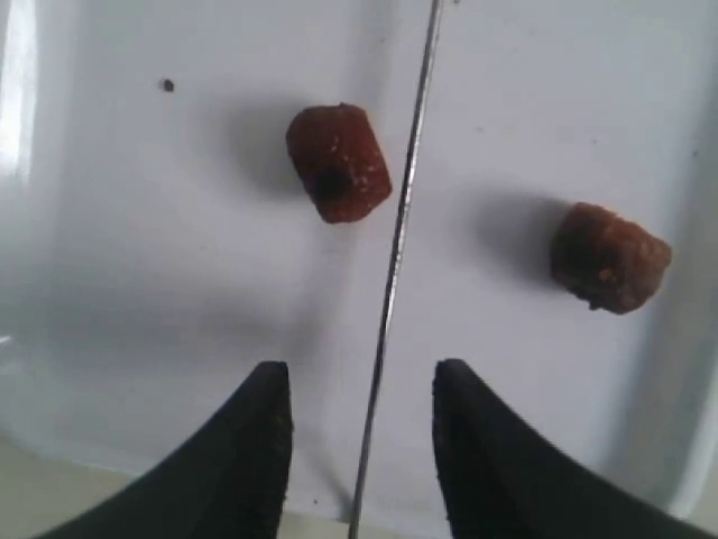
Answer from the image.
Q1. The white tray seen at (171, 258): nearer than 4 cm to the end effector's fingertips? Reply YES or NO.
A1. NO

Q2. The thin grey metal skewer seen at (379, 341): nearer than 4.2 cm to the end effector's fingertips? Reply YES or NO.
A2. YES

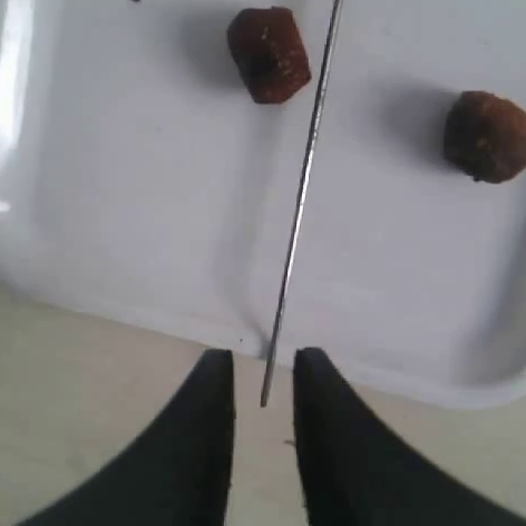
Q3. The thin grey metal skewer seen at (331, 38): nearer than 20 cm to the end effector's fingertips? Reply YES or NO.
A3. YES

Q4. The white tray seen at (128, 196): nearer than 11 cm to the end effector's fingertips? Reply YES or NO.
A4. YES

